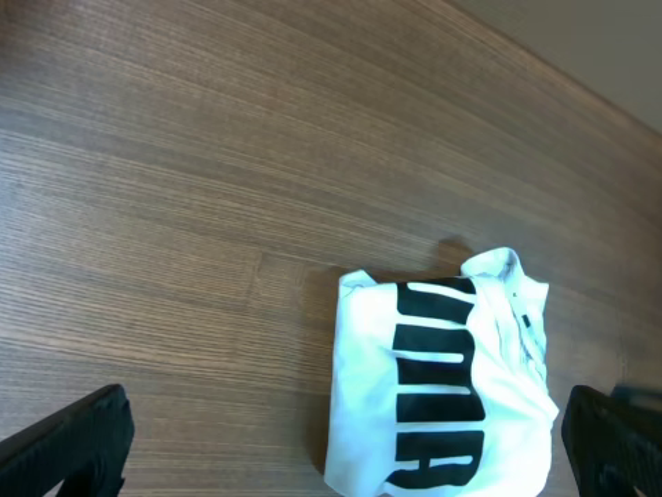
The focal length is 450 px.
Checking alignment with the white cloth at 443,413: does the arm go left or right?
Right
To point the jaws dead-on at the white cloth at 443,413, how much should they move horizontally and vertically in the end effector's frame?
Right: 0.072 meters, down: 0.196 meters
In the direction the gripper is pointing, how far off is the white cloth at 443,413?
0.187 meters
